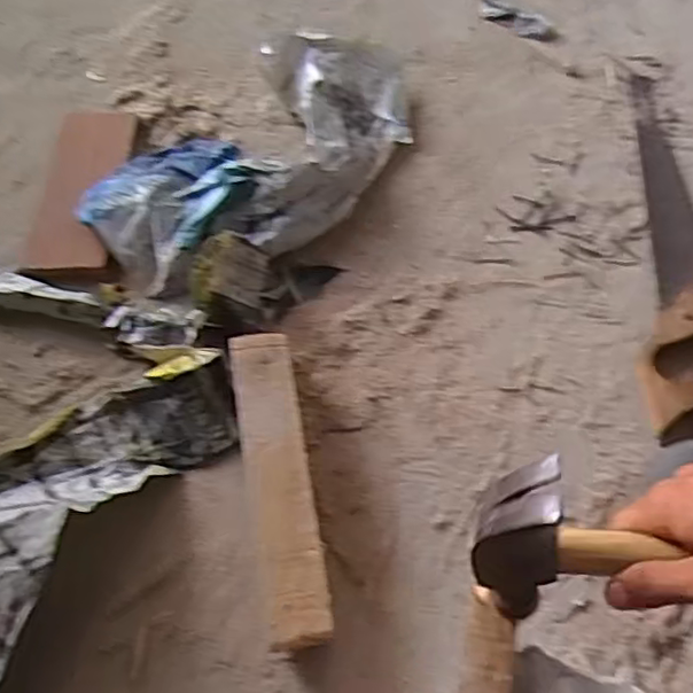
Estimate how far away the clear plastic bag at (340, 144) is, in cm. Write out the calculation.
Opposite edges: (293, 32), (293, 251)
Physical size ≈ 22.2 cm
Size in the image = 251 - 32 = 219 px
Focal length ≈ 740 px
Depth = focal length · physical size / size in the image = 740 · 22.2 / 219 = 75.0 cm
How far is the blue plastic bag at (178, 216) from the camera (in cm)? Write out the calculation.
Opposite edges: (241, 152), (125, 283)
Physical size ≈ 16.6 cm
Size in the image = √((241 - 125)² + (283 - 152)²) = 175 px
Depth = focal length · physical size / size in the image = 740 · 16.6 / 175 = 70.2 cm
